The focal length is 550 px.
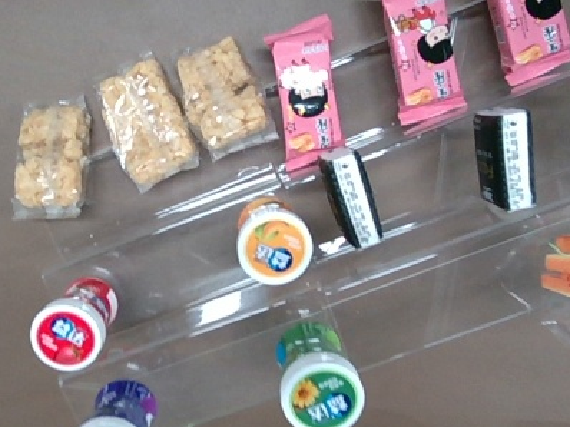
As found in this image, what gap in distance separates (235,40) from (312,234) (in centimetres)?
20.2

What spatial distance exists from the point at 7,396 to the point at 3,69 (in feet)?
1.15

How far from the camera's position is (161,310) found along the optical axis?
1.875 ft

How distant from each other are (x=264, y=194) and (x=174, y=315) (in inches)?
6.25

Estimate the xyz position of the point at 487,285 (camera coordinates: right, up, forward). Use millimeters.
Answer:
(212, -78, 603)

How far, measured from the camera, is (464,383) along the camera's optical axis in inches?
24.41

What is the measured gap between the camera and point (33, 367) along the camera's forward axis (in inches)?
22.47

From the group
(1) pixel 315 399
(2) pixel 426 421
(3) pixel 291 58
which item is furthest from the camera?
(2) pixel 426 421

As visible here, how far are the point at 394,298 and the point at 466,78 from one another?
229mm

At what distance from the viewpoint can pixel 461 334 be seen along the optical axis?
60.8cm

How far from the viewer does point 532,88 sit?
490 millimetres

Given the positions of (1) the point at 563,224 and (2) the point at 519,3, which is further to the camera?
(2) the point at 519,3

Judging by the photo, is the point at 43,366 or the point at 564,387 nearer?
the point at 43,366

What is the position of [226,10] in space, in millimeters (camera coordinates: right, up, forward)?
(-56, 190, 534)

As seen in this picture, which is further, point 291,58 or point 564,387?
point 564,387

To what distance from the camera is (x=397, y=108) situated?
562 millimetres

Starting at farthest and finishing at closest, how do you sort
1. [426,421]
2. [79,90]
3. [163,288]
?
1. [426,421]
2. [163,288]
3. [79,90]

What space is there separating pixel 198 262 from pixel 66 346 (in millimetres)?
193

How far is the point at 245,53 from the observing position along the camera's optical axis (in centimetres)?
54.3

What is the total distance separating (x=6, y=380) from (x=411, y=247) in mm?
464

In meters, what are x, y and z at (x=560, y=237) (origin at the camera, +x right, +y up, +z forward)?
(0.204, -0.019, 0.433)

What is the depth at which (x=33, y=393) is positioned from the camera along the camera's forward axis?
57.5 cm

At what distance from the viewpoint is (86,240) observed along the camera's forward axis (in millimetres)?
554
